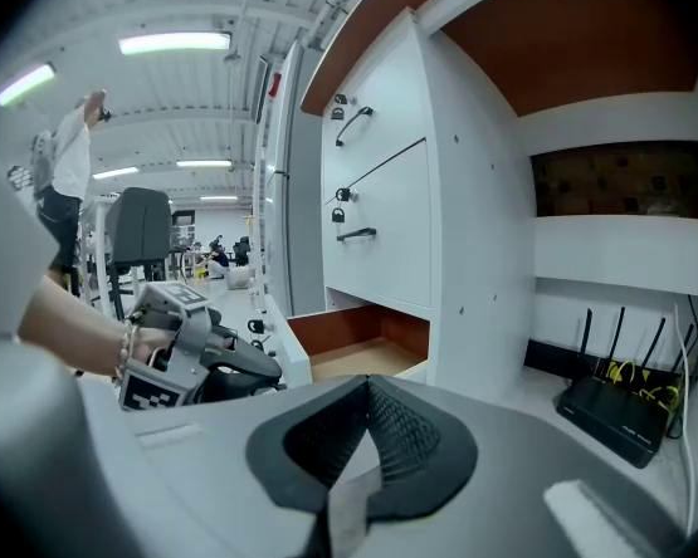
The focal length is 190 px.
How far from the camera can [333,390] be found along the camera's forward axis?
8.7 centimetres

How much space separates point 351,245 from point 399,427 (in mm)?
269

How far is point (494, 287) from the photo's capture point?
8.46 inches

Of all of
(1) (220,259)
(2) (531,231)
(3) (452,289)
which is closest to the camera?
(3) (452,289)

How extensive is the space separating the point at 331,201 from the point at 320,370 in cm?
34.3

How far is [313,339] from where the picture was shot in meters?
0.416

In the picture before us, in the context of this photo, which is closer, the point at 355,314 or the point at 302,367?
the point at 302,367

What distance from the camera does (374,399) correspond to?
0.305 feet

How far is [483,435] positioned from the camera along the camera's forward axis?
4.5 centimetres

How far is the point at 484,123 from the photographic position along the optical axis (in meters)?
0.190

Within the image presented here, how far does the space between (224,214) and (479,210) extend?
18.519 ft

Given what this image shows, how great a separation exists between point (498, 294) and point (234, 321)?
4.004 feet

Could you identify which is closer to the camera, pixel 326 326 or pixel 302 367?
pixel 302 367

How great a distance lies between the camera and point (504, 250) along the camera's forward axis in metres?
0.226

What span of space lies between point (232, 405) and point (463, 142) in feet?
0.949

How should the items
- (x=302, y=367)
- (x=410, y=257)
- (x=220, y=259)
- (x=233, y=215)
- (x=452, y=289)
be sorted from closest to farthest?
(x=302, y=367) → (x=452, y=289) → (x=410, y=257) → (x=220, y=259) → (x=233, y=215)

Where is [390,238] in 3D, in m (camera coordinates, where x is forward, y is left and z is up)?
(0.220, -0.049, 0.049)

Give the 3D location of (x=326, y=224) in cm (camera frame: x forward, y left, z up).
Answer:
(40.7, 5.0, 11.9)

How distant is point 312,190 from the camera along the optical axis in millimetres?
743

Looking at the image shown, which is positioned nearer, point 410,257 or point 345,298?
point 410,257

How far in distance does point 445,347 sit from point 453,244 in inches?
4.08

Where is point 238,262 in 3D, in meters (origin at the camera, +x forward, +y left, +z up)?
(4.609, 2.862, 0.439)

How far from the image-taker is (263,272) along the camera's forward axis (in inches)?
46.43
